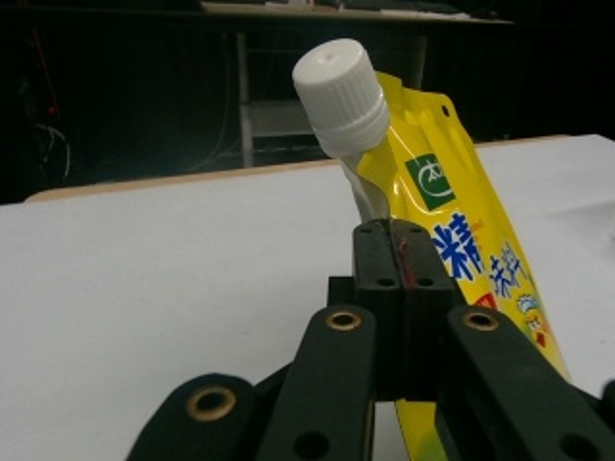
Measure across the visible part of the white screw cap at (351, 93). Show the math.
Actual size ~ 2.3 cm
Endpoints: (307, 112), (378, 83)
Size in the image = sqrt((378 - 307)**2 + (112 - 83)**2) = 77 px
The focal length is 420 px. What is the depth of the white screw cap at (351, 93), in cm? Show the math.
Depth = focal length * actual size / size in the image = 420 * 2.3 / 77 = 12.5 cm
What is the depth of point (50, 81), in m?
1.568
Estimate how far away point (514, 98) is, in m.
1.561
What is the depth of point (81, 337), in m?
0.258
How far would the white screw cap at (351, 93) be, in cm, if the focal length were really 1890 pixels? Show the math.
Depth = focal length * actual size / size in the image = 1890 * 2.3 / 77 = 56.5 cm
